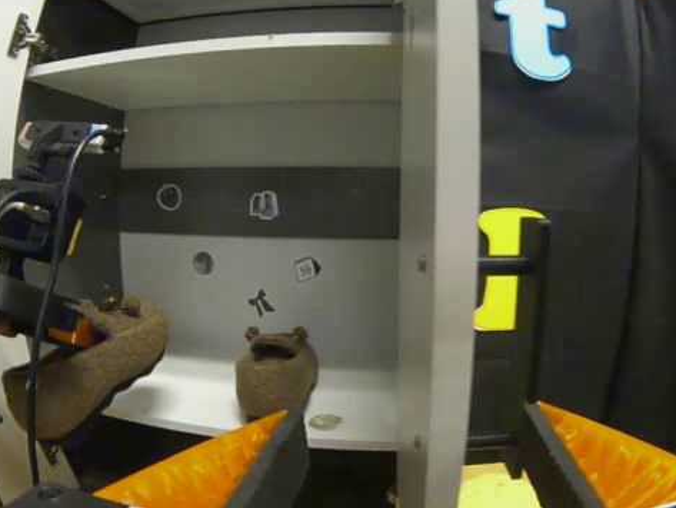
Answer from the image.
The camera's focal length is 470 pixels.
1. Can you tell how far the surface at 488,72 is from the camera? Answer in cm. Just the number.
97.1
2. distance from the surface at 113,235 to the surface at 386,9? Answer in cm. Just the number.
61.4
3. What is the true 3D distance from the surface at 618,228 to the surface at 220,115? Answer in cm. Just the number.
98.1
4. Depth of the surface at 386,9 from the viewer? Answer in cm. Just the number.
61.8
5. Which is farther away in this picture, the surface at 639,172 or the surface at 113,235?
surface at 639,172
